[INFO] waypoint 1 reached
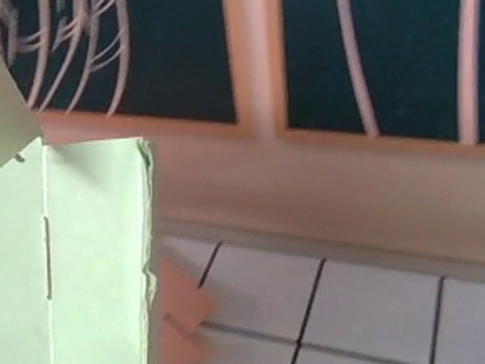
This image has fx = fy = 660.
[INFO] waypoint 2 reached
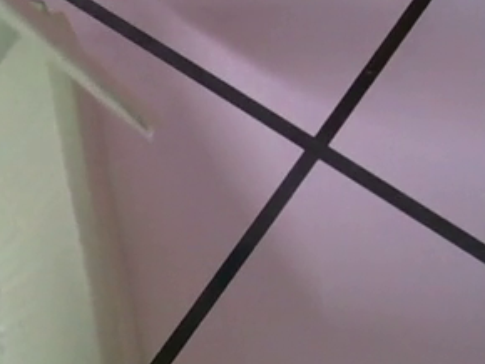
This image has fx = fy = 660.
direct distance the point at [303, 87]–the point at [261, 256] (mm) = 44
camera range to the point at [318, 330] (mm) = 155
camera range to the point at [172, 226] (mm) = 160
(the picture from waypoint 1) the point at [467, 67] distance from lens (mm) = 514
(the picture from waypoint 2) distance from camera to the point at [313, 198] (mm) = 163
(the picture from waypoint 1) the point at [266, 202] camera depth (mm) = 650
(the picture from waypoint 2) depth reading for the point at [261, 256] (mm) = 159
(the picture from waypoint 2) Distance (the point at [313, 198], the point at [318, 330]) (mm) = 31
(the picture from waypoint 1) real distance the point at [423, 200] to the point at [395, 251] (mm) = 55
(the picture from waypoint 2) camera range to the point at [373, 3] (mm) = 177
